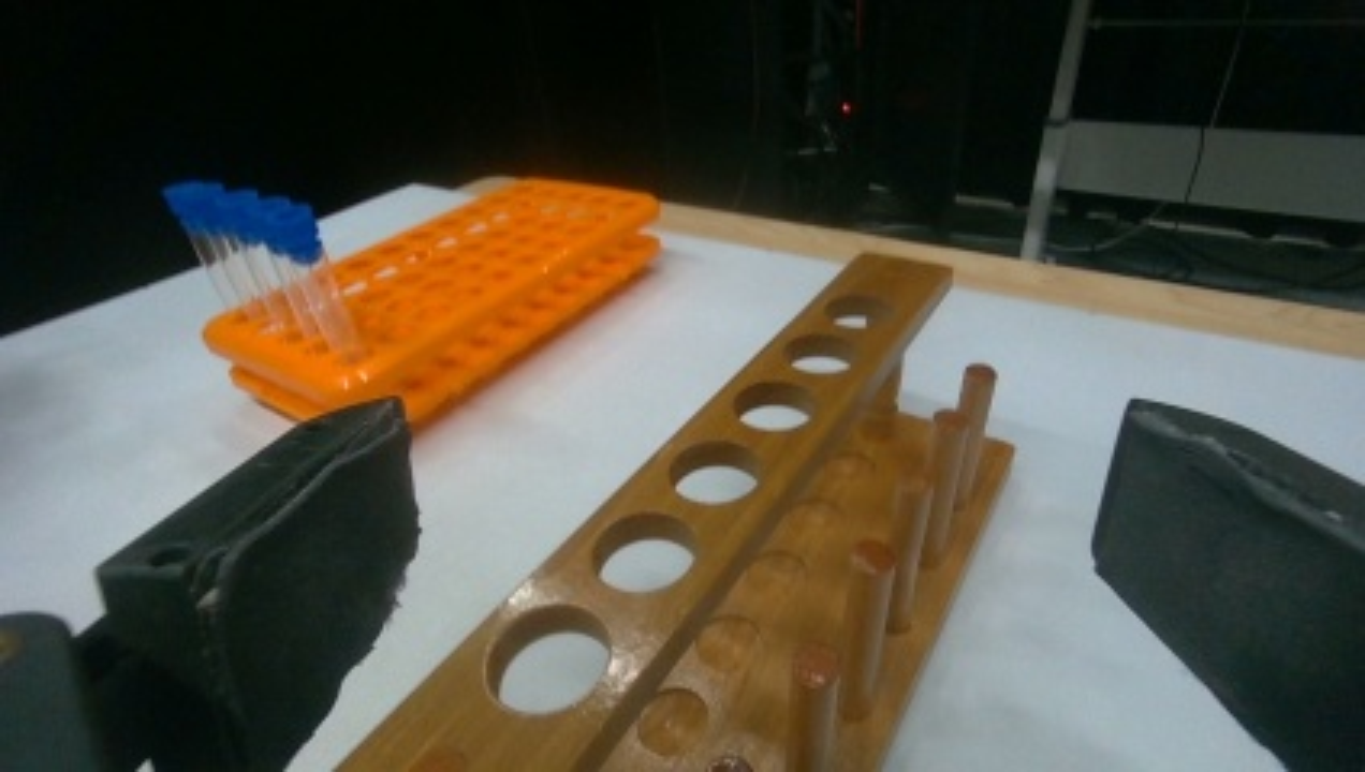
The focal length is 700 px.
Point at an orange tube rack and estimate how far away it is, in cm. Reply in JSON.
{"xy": [461, 291], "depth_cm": 36.0}
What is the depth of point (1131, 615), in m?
0.221
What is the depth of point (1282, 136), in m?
1.267
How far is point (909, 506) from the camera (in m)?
0.177
